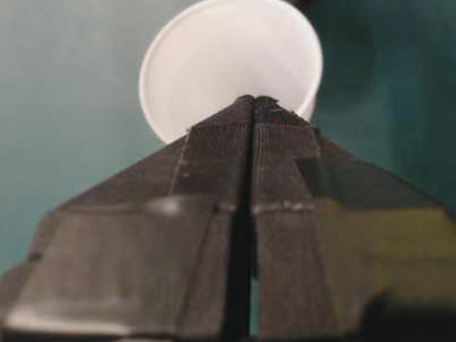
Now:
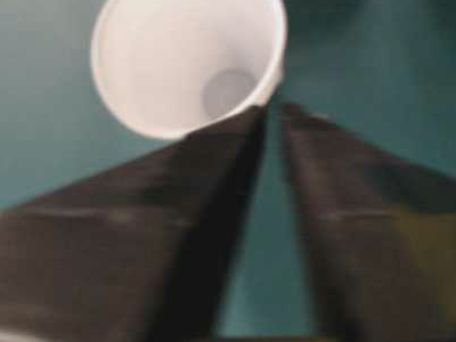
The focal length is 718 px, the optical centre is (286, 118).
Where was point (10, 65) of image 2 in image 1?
[55, 91]
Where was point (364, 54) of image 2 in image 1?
[388, 100]
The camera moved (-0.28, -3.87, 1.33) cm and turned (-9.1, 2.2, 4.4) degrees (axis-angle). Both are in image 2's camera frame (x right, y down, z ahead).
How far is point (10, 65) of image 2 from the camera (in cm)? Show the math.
Same point in image 1: (55, 91)
Lens distortion: small
Corrected for the turn = (55, 91) rotated by (9.1, -2.2, -4.4) degrees = (14, -6)
Disparity in y = -6 - 65 = -71 px
Pixels from centre = -6 - 118 = -124 px
Depth = (focal length * move down - pixels from centre * move ahead) / disparity = (718 * (-3.87) - (-124) * 1.33) / (-71) = (-2778.66 - (-164.92)) / (-71) = -2613.74 / (-71) = 36.8 cm
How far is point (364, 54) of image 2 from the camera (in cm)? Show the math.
Same point in image 1: (388, 100)
Lens distortion: small
Corrected for the turn = (388, 100) rotated by (9.1, -2.2, -4.4) degrees = (355, -22)
Disparity in y = -22 - 54 = -76 px
Pixels from centre = -22 - 118 = -140 px
Depth = (focal length * move down - pixels from centre * move ahead) / disparity = (718 * (-3.87) - (-140) * 1.33) / (-76) = (-2778.66 - (-186.2)) / (-76) = -2592.46 / (-76) = 34.1 cm
